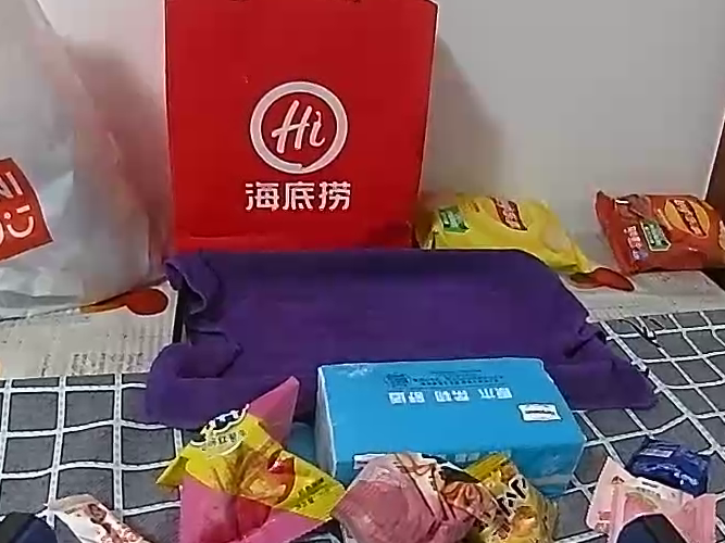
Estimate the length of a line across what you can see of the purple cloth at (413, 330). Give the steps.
Actual span ≈ 33.9 cm
Opposite edges: (177, 340), (591, 323)
Span in pixels = √((591 - 177)² + (340 - 323)²) = 414 px
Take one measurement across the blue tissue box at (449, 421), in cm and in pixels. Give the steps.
Actual span ≈ 16.2 cm
Opposite edges: (315, 415), (579, 427)
Span in pixels = √((579 - 315)² + (427 - 415)²) = 264 px
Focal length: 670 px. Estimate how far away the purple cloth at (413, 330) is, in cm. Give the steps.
Distance = focal length · actual span / span in pixels = 670 · 33.9 / 414 = 54.9 cm
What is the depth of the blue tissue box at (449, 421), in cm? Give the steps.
Distance = focal length · actual span / span in pixels = 670 · 16.2 / 264 = 41.1 cm
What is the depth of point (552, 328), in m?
0.553
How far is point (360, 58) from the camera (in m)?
0.530
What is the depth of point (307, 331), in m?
0.563
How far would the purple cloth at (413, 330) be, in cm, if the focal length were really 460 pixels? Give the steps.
Distance = focal length · actual span / span in pixels = 460 · 33.9 / 414 = 37.7 cm
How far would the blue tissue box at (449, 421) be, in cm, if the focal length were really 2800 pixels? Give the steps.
Distance = focal length · actual span / span in pixels = 2800 · 16.2 / 264 = 171.8 cm
